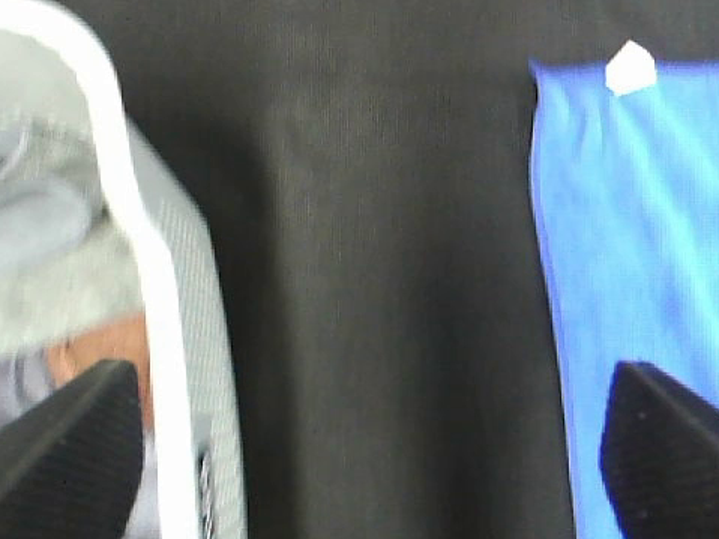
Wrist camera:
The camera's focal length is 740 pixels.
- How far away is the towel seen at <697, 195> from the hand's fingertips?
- roughly 35.9 cm
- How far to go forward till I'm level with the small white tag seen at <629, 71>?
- roughly 34.3 cm
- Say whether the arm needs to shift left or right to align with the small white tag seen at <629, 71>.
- right
